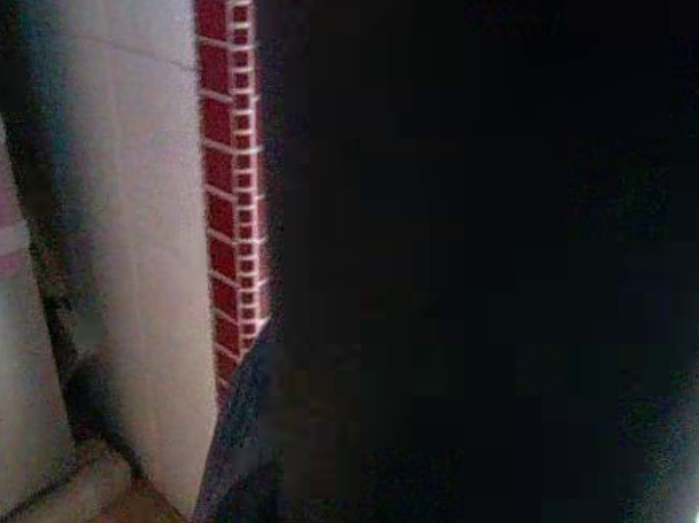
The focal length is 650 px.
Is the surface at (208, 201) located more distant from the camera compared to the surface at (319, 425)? yes
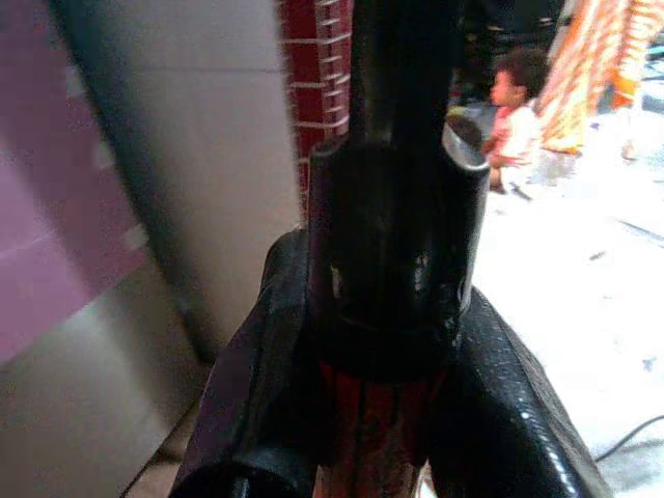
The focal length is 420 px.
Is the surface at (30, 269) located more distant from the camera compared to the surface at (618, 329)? no
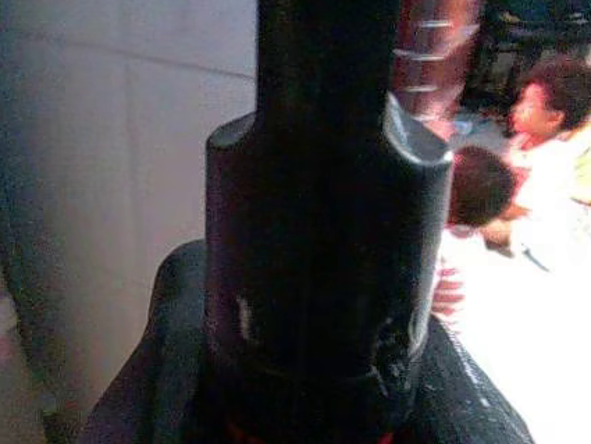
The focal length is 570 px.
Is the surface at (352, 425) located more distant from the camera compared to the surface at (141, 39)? no
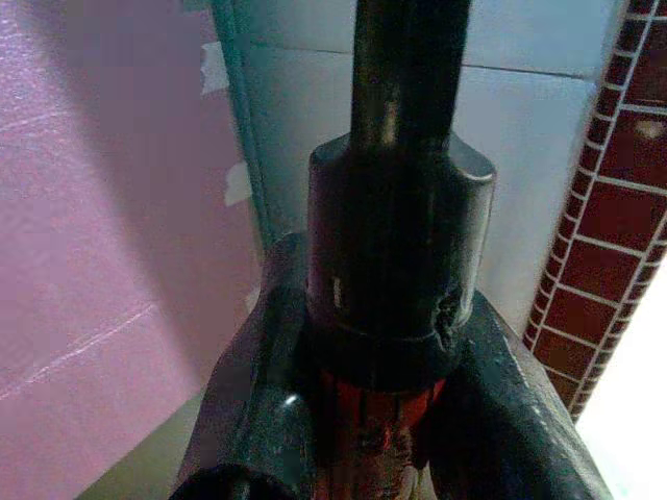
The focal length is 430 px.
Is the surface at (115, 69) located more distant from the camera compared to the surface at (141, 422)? no
